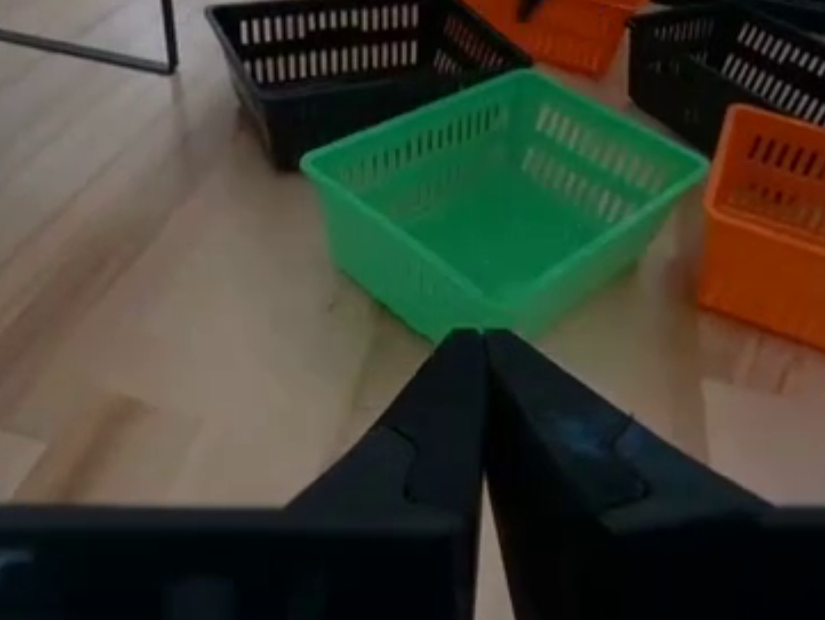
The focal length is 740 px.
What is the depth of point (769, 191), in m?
0.40
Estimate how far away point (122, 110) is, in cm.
43.7
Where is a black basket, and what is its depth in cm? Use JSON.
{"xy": [341, 60], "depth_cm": 49.6}
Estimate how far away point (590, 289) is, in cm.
34.3
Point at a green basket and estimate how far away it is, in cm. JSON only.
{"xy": [499, 197], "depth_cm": 40.5}
